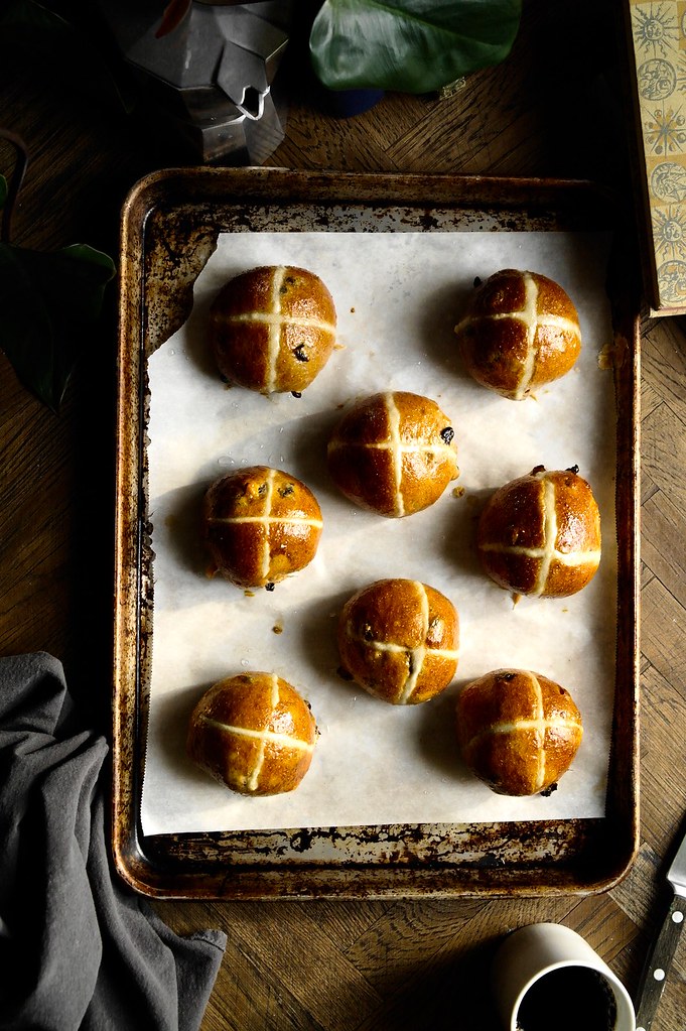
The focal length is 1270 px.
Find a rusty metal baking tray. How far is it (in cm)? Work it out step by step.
Pixel: (355, 854)
Edge pixels: (308, 173), (391, 895)
Span in the image = sqrt((391 - 308)**2 + (895 - 173)**2) = 727 px
Real span ~ 46.0 cm
Depth = focal length * real span / span in the image = 1270 * 46.0 / 727 = 80.4 cm
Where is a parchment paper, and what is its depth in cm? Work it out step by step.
Pixel: (372, 545)
Edge pixels: (322, 825), (429, 232)
Span in the image = sqrt((429 - 322)**2 + (825 - 232)**2) = 603 px
Real span ~ 38.6 cm
Depth = focal length * real span / span in the image = 1270 * 38.6 / 603 = 81.3 cm
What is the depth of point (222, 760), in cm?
76.8
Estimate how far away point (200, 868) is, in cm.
79.7
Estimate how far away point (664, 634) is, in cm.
82.8
